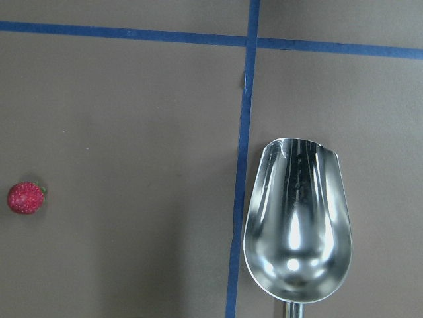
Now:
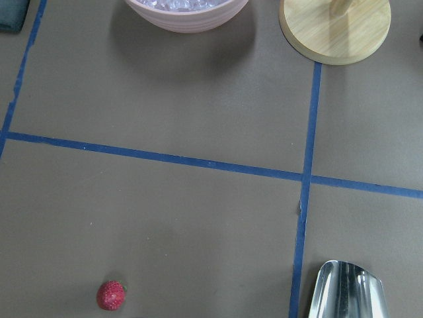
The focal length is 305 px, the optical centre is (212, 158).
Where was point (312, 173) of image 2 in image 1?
[258, 36]
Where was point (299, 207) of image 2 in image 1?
[243, 79]
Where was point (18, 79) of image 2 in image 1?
out of view
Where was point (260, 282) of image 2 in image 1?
[200, 170]
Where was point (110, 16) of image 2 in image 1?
out of view
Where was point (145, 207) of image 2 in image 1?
[55, 94]
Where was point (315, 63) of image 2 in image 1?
out of view
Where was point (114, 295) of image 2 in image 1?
[23, 196]
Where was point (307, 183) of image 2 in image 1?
[253, 48]
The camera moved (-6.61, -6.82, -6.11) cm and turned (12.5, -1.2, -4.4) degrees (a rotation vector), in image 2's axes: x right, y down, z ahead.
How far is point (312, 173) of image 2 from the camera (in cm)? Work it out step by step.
Match in image 1: (258, 36)
Lens distortion: small
With the camera's turn undone = (258, 36) rotated by (-12.5, 1.2, 4.4) degrees = (268, 112)
Parallax in y = 112 - 173 = -61 px
Pixels from centre = 112 - 158 = -46 px
Depth = (focal length × move down - pixels from centre × move ahead) / parallax = (305 × (-6.82) - (-46) × (-6.11)) / (-61) = (-2080.1 - 281.06) / (-61) = -2361.16 / (-61) = 38.7 cm
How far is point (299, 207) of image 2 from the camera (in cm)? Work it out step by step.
Match in image 1: (243, 79)
Lens distortion: small
With the camera's turn undone = (243, 79) rotated by (-12.5, 1.2, 4.4) degrees = (252, 150)
Parallax in y = 150 - 207 = -57 px
Pixels from centre = 150 - 158 = -8 px
Depth = (focal length × move down - pixels from centre × move ahead) / parallax = (305 × (-6.82) - (-8) × (-6.11)) / (-57) = (-2080.1 - 48.88) / (-57) = -2128.98 / (-57) = 37.4 cm
